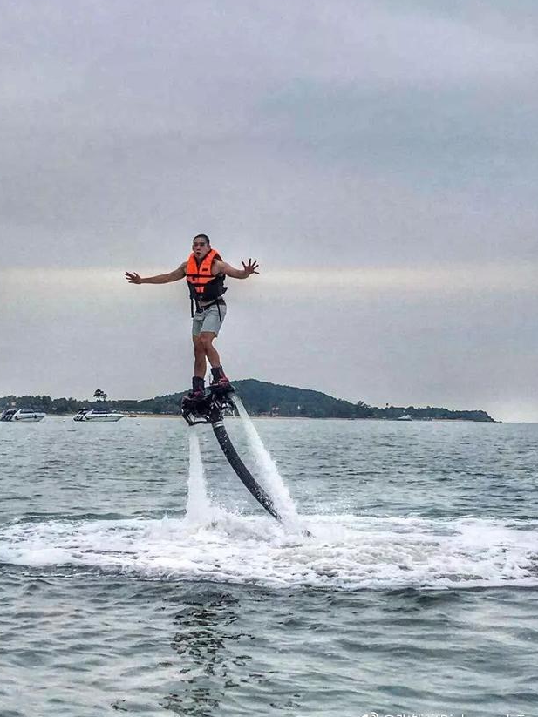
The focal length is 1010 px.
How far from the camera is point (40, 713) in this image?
34.2 ft

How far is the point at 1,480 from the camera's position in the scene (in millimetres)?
41076

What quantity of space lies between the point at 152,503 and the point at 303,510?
5.75 m

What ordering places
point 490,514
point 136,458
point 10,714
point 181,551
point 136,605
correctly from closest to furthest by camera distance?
point 10,714, point 136,605, point 181,551, point 490,514, point 136,458

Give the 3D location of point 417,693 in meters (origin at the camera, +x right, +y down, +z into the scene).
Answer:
(1.65, 3.73, 11.17)

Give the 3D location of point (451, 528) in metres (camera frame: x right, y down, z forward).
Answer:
(4.16, 3.89, 22.96)

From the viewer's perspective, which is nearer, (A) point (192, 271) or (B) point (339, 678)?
(B) point (339, 678)

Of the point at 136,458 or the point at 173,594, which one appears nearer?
the point at 173,594

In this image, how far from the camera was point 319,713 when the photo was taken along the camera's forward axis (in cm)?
1056

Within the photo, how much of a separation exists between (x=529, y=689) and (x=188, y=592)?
6.35 meters

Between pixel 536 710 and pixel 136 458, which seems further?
pixel 136 458

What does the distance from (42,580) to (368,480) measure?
94.5ft

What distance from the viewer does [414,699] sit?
11.0 metres

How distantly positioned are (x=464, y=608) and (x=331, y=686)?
4311 mm

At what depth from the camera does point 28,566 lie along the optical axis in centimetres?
1810

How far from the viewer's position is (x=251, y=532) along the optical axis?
68.8 ft

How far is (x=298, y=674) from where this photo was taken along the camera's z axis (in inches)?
468

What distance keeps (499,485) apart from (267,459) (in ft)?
73.9

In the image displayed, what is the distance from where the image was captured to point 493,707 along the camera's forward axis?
1075 cm

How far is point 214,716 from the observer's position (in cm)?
1053

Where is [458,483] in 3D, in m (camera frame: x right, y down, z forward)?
(7.99, 5.26, 42.43)

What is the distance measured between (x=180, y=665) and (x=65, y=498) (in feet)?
67.5

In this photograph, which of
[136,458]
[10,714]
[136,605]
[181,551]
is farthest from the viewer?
[136,458]
